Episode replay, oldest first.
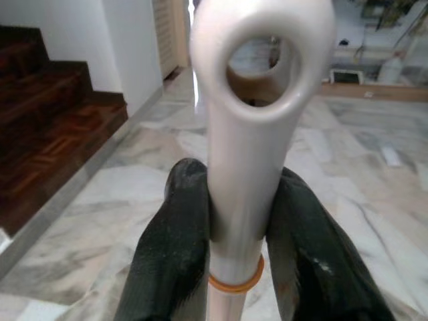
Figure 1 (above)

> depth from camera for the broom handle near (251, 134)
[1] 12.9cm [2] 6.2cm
2
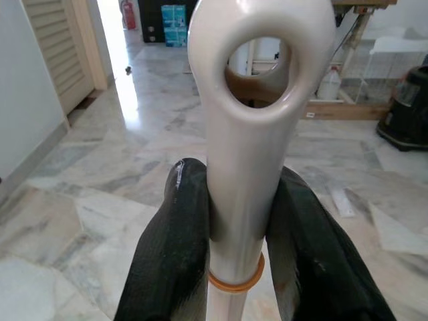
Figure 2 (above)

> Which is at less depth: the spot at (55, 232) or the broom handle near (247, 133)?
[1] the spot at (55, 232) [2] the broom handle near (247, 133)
2
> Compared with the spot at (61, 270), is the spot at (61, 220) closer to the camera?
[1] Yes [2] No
2
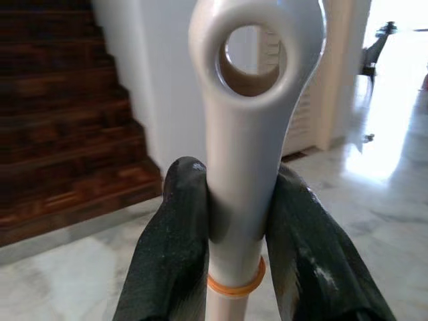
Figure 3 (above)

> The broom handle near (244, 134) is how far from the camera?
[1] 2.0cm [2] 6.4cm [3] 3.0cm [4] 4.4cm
2
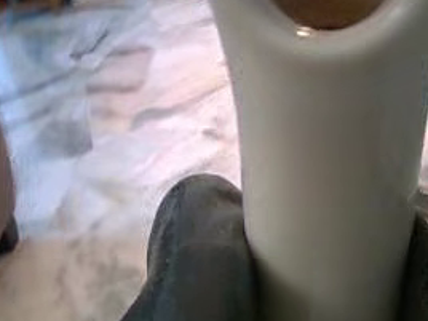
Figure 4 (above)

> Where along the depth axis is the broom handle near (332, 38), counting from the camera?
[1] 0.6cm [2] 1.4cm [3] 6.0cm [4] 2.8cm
3
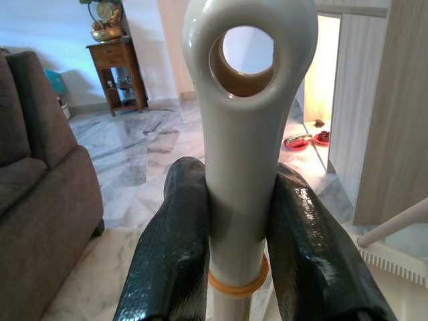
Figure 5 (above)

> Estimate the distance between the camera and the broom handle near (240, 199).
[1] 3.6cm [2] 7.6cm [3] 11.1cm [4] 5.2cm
2
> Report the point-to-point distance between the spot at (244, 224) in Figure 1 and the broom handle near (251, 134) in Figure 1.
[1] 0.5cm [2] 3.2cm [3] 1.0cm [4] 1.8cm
2
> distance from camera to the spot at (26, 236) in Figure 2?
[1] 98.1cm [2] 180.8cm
1
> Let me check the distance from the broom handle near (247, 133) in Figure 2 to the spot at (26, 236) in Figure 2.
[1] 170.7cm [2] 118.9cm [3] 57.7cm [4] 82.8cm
2
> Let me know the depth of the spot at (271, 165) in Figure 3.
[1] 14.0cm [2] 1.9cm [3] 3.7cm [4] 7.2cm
4
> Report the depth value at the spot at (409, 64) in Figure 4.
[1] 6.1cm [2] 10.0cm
1
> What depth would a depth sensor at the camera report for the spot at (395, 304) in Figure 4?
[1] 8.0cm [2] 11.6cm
1
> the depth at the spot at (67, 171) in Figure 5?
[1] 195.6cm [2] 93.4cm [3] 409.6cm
2
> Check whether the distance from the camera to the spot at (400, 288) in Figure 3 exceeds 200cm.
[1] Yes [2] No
2
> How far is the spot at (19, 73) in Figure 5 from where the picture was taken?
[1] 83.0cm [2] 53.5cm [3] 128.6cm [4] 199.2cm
1
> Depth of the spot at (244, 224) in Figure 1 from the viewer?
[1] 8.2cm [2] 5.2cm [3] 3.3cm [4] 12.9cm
1
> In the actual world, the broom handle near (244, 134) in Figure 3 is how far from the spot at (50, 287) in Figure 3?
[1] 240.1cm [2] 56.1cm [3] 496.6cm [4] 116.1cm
4
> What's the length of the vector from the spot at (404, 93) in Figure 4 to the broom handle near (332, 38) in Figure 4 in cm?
0.9cm
